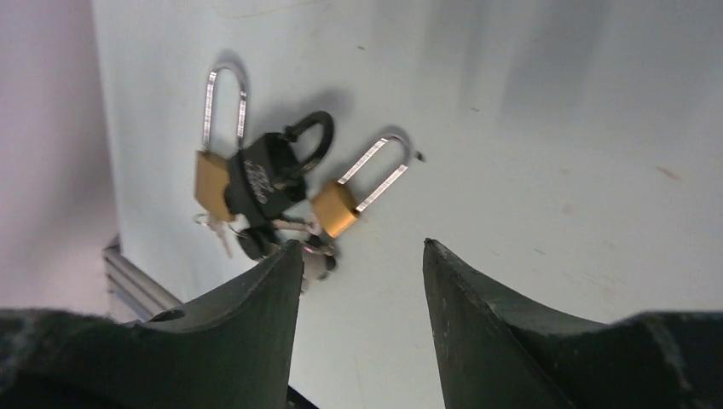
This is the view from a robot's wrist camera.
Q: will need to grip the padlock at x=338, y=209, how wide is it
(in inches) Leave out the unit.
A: 1.0
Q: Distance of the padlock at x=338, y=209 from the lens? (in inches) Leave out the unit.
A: 9.1
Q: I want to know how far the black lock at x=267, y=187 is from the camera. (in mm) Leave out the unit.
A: 250
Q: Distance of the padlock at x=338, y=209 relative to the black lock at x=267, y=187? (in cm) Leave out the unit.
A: 5.6
